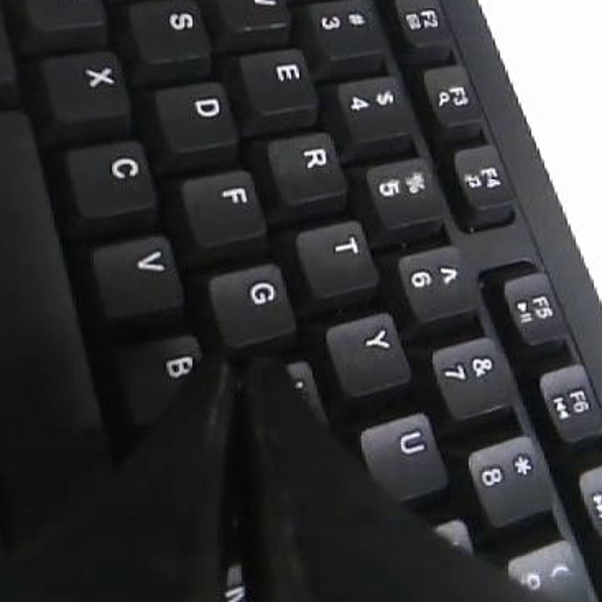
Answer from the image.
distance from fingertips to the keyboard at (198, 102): 7.1 cm
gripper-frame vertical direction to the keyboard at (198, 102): up
